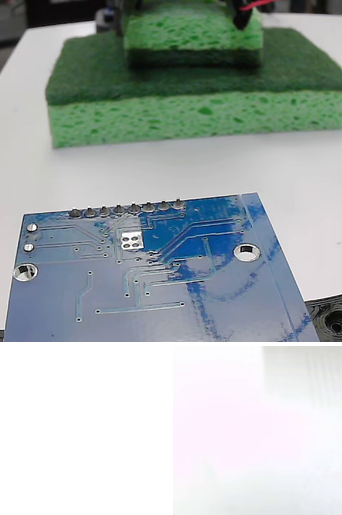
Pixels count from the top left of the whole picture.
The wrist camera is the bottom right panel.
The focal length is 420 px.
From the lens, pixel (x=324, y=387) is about 11.4 in away.
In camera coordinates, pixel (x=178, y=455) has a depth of 10.8 in.
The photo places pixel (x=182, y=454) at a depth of 10.8 in.
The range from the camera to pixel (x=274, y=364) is 11.7 in.
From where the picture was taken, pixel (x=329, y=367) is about 11.7 in away.
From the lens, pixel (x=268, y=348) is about 12.1 in away.
